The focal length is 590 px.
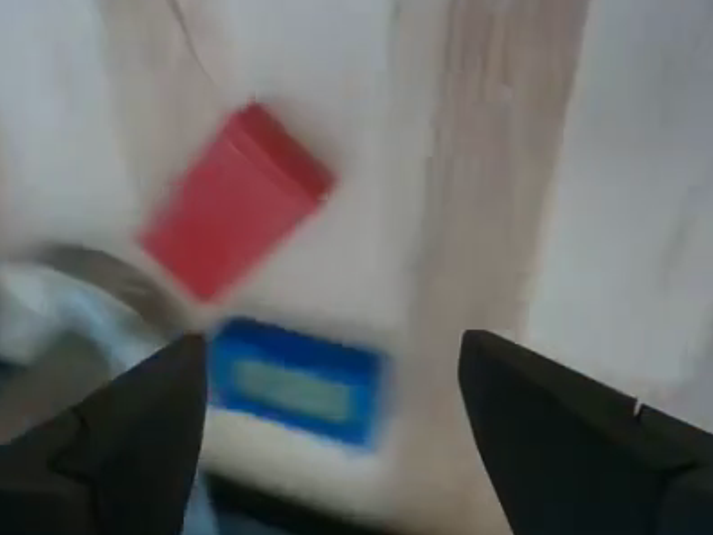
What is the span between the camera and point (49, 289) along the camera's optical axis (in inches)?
8.73

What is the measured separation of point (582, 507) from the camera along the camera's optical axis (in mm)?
74

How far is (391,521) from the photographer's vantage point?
0.258 metres

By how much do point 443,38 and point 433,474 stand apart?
16.3 cm

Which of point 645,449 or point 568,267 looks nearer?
point 645,449

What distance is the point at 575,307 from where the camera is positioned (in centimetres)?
17.5

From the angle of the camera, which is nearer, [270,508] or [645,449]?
[645,449]

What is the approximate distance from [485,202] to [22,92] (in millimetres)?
162

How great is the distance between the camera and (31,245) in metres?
0.236

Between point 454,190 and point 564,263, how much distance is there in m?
0.036

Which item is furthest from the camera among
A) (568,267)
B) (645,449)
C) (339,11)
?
(568,267)

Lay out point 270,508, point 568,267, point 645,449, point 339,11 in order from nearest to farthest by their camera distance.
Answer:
1. point 645,449
2. point 339,11
3. point 568,267
4. point 270,508

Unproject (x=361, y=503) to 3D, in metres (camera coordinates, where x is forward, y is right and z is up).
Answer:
(0.259, 0.001, -0.104)

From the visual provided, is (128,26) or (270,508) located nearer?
(128,26)

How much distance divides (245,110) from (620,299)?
4.61 inches

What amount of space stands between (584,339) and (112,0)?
0.563 ft

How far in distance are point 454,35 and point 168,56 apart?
8.4 centimetres

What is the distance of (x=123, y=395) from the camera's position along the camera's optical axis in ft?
0.243

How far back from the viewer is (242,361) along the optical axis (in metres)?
0.205

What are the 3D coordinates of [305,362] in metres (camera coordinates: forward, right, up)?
(0.199, -0.018, -0.033)

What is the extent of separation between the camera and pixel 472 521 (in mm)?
242

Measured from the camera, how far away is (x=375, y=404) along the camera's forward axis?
7.82 inches

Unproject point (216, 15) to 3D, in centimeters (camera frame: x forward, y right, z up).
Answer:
(15.8, -3.9, 7.0)
